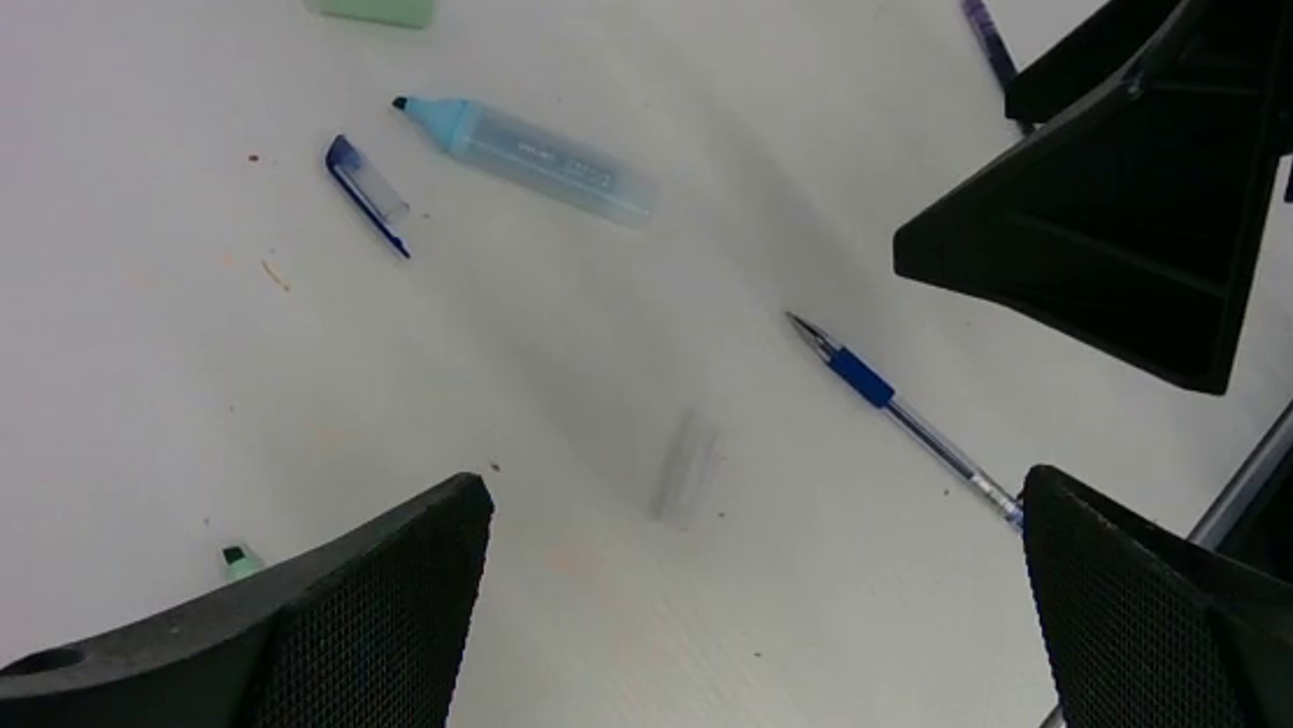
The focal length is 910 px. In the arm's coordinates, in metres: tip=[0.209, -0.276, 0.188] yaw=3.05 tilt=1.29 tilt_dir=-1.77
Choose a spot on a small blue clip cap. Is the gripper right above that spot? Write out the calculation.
Small blue clip cap: at (368, 194)
Where the gripper would land: (561, 624)
Gap right in the image ≈ -0.082 m
Gap up in the image ≈ 0.145 m
Image right, in the arm's axes = (cos(yaw), sin(yaw)) = (cos(3.05), sin(3.05)) = (-0.996, 0.091)
Image up, in the arm's axes = (-sin(yaw), cos(yaw)) = (-0.091, -0.996)
Move = gap right * image right + gap up * image up = -0.082 * (-0.996, 0.091) + 0.145 * (-0.091, -0.996) = (0.068, -0.152) m
New position = tip + move = (0.209, -0.276) + (0.068, -0.152) = (0.277, -0.428) m
Distance to move = sqrt(0.068^2 + (-0.152)^2) = 0.167 m
Lined up (within 0.02 m)? 0.167 >= 0.02, so no
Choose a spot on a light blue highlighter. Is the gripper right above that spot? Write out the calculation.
Light blue highlighter: at (526, 161)
Where the gripper would land: (561, 624)
Gap right in the image ≈ -0.029 m
Gap up in the image ≈ 0.166 m
Image right, in the arm's axes = (cos(yaw), sin(yaw)) = (cos(3.05), sin(3.05)) = (-0.996, 0.091)
Image up, in the arm's axes = (-sin(yaw), cos(yaw)) = (-0.091, -0.996)
Move = gap right * image right + gap up * image up = -0.029 * (-0.996, 0.091) + 0.166 * (-0.091, -0.996) = (0.014, -0.168) m
New position = tip + move = (0.209, -0.276) + (0.014, -0.168) = (0.223, -0.444) m
Distance to move = sqrt(0.014^2 + (-0.168)^2) = 0.169 m
Lined up (within 0.02 m)? 0.169 >= 0.02, so no
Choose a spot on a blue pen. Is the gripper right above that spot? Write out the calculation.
Blue pen: at (898, 412)
Where the gripper would land: (561, 624)
Gap right in the image ≈ 0.130 m
Gap up in the image ≈ 0.090 m
Image right, in the arm's axes = (cos(yaw), sin(yaw)) = (cos(3.05), sin(3.05)) = (-0.996, 0.091)
Image up, in the arm's axes = (-sin(yaw), cos(yaw)) = (-0.091, -0.996)
Move = gap right * image right + gap up * image up = 0.130 * (-0.996, 0.091) + 0.090 * (-0.091, -0.996) = (-0.138, -0.078) m
New position = tip + move = (0.209, -0.276) + (-0.138, -0.078) = (0.071, -0.354) m
Distance to move = sqrt((-0.138)^2 + (-0.078)^2) = 0.159 m
Lined up (within 0.02 m)? 0.159 >= 0.02, so no
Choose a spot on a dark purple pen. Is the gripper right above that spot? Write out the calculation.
Dark purple pen: at (989, 36)
Where the gripper would land: (561, 624)
Gap right in the image ≈ 0.192 m
Gap up in the image ≈ 0.301 m
Image right, in the arm's axes = (cos(yaw), sin(yaw)) = (cos(3.05), sin(3.05)) = (-0.996, 0.091)
Image up, in the arm's axes = (-sin(yaw), cos(yaw)) = (-0.091, -0.996)
Move = gap right * image right + gap up * image up = 0.192 * (-0.996, 0.091) + 0.301 * (-0.091, -0.996) = (-0.219, -0.282) m
New position = tip + move = (0.209, -0.276) + (-0.219, -0.282) = (-0.010, -0.558) m
Distance to move = sqrt((-0.219)^2 + (-0.282)^2) = 0.357 m
Lined up (within 0.02 m)? 0.357 >= 0.02, so no
